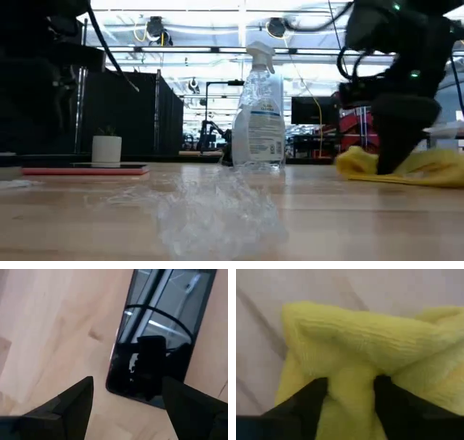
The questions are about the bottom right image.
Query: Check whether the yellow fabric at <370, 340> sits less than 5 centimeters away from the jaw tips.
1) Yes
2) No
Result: 1)
